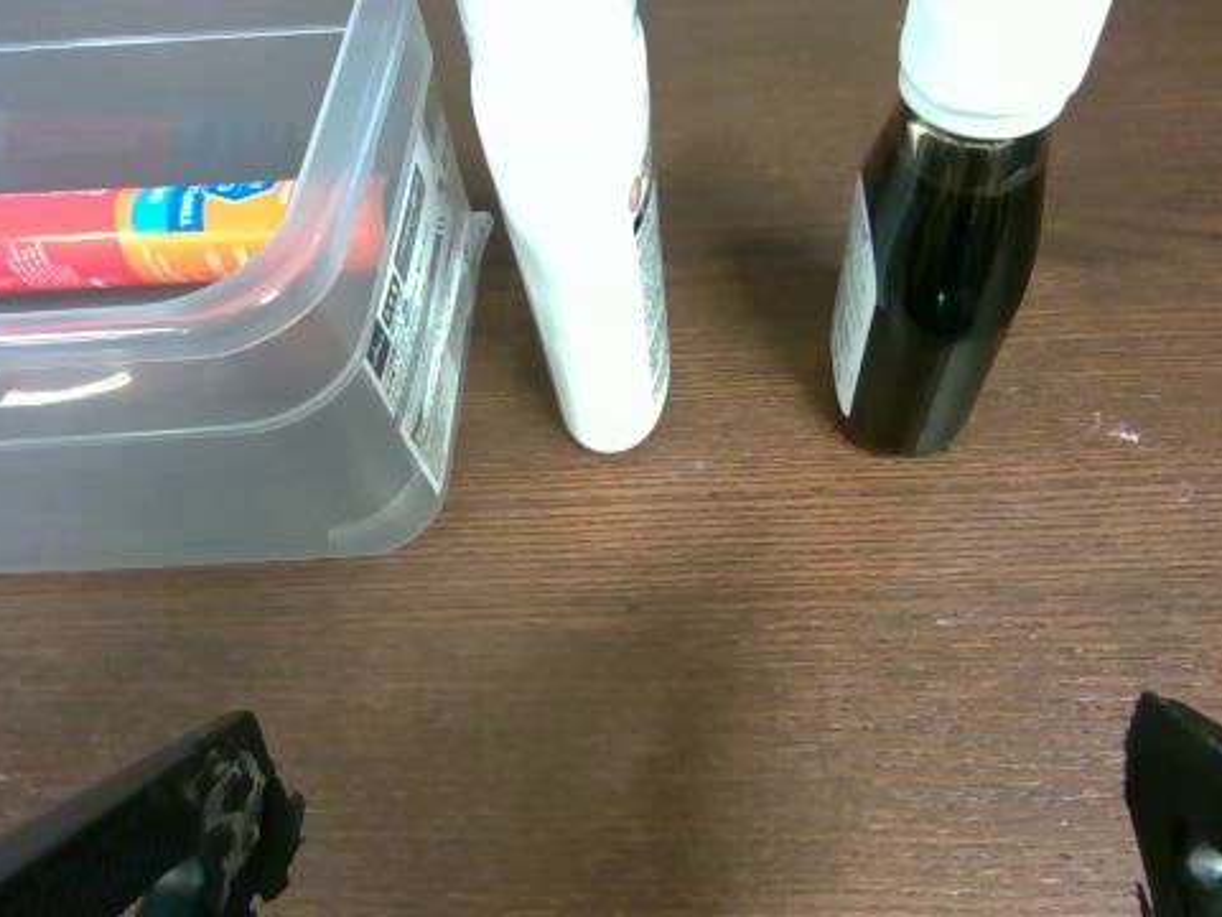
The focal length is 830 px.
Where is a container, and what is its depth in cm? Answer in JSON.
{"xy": [143, 424], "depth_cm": 14.3}
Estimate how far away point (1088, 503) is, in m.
0.20
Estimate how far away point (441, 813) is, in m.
0.17
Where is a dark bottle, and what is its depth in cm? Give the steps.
Position in the image: (953, 179)
Endpoints: (859, 188), (1038, 239)
Size in pixels = sqrt((1038 - 859)^2 + (239 - 188)^2) = 186 px
Physical size: about 3.5 cm
Depth = focal length * physical size / size in pixels = 830 * 3.5 / 186 = 15.6 cm
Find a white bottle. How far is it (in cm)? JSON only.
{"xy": [561, 64], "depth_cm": 12.8}
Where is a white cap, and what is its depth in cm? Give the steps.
Position in the image: (991, 52)
Endpoints: (902, 70), (1085, 70)
Size in pixels = 1085 - 902 = 183 px
Physical size: about 2.8 cm
Depth = focal length * physical size / size in pixels = 830 * 2.8 / 183 = 12.7 cm
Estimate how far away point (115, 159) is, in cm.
24.3
